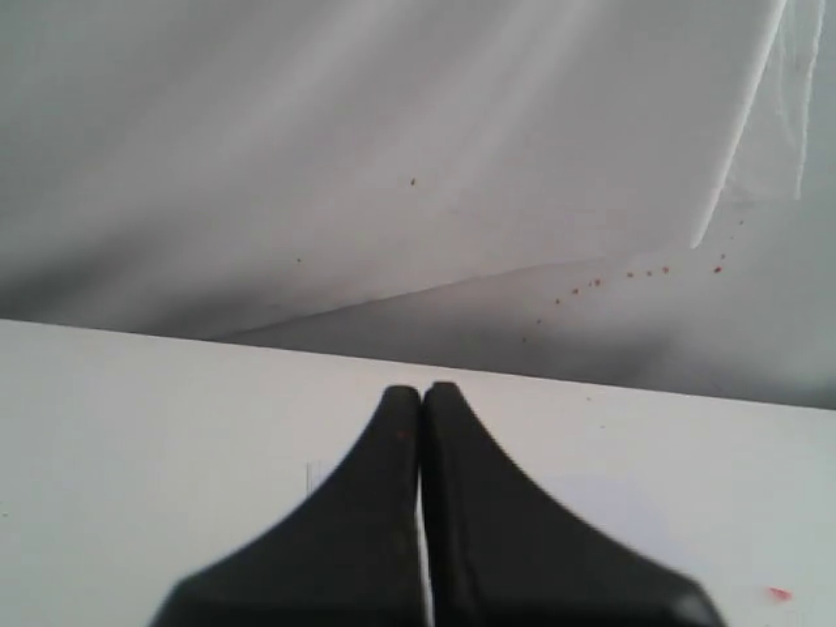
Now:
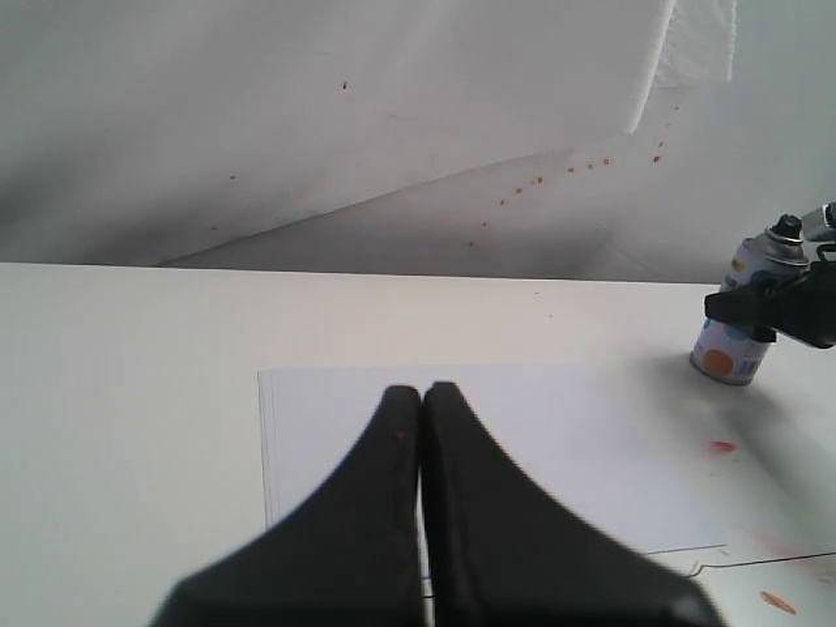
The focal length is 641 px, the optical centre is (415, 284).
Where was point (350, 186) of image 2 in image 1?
[409, 276]
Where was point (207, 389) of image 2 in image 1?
[253, 480]
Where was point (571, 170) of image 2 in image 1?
[630, 275]
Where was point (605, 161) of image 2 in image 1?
[665, 269]
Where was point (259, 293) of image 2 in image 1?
[312, 379]
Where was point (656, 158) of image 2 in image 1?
[717, 269]
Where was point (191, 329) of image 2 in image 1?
[244, 413]
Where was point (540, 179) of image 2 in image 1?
[597, 282]
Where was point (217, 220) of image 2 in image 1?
[278, 299]
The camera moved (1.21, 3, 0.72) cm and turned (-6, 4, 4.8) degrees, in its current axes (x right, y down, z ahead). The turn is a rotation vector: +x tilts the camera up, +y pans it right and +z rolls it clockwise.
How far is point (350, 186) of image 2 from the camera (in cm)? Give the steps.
In image 1: (409, 276)
Lens distortion: small
With the camera's turn undone = (409, 276) rotated by (6, -4, -4.8) degrees = (360, 211)
Shift in y = 211 - 186 = 25 px
Pixels from centre = 211 - 284 = -73 px
Depth = (focal length * move down - pixels from centre * move ahead) / shift = (641 * 3 - (-73) * 0.72) / 25 = (1923 - (-52.56)) / 25 = 1975.56 / 25 = 79.0 cm
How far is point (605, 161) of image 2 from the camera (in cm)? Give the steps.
In image 1: (665, 269)
Lens distortion: small
With the camera's turn undone = (665, 269) rotated by (6, -4, -4.8) degrees = (612, 184)
Shift in y = 184 - 161 = 23 px
Pixels from centre = 184 - 284 = -100 px
Depth = (focal length * move down - pixels from centre * move ahead) / shift = (641 * 3 - (-100) * 0.72) / 23 = (1923 - (-72)) / 23 = 1995 / 23 = 86.7 cm
